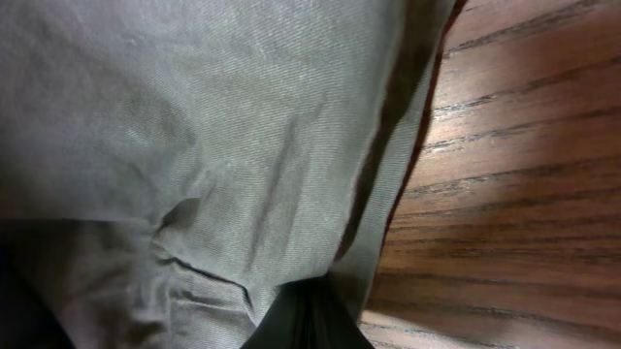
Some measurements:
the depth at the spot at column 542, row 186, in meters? 0.063 m
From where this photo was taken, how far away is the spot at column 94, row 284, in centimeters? 14.9 cm
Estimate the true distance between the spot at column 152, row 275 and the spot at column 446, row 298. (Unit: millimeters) 114 mm
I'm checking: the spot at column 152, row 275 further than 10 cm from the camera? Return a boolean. true
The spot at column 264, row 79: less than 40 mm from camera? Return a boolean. false
